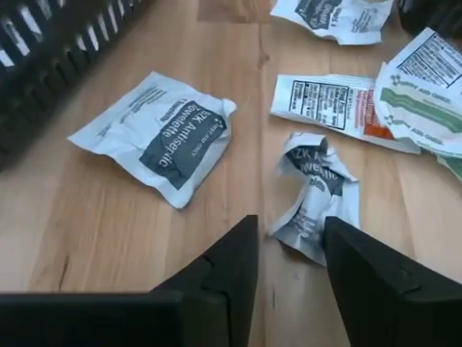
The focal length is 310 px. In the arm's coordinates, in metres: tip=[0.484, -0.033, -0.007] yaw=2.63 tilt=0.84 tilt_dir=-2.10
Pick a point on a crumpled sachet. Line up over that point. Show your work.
Crumpled sachet: at (309, 196)
Going straight down, the gripper lands at: (295, 228)
Error right in the picture ≈ 0.004 m
Error up in the picture ≈ 0.011 m
Picture right, in the arm's axes = (cos(yaw), sin(yaw)) = (cos(2.63), sin(2.63)) = (-0.872, 0.490)
Picture up, in the arm's axes = (-sin(yaw), cos(yaw)) = (-0.490, -0.872)
Move = error right · picture right + error up · picture up = 0.004 · (-0.872, 0.490) + 0.011 · (-0.490, -0.872) = (-0.009, -0.008) m
Goal = tip + move = (0.484, -0.033) + (-0.009, -0.008) = (0.475, -0.041) m
Distance to move = √((-0.009)² + (-0.008)²) = 0.012 m
Lined up before moving (within 0.02 m)? 0.012 < 0.02, so yes
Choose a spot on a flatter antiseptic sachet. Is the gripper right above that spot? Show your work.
Flatter antiseptic sachet: at (159, 134)
Going straight down, the gripper lands at: (295, 228)
Error right in the picture ≈ -0.052 m
Error up in the picture ≈ 0.035 m
Picture right, in the arm's axes = (cos(yaw), sin(yaw)) = (cos(2.63), sin(2.63)) = (-0.872, 0.490)
Picture up, in the arm's axes = (-sin(yaw), cos(yaw)) = (-0.490, -0.872)
Move = error right · picture right + error up · picture up = -0.052 · (-0.872, 0.490) + 0.035 · (-0.490, -0.872) = (0.028, -0.056) m
Goal = tip + move = (0.484, -0.033) + (0.028, -0.056) = (0.512, -0.089) m
Distance to move = √(0.028² + (-0.056)²) = 0.063 m
Lined up (within 0.02 m)? 0.063 ≥ 0.02, so no
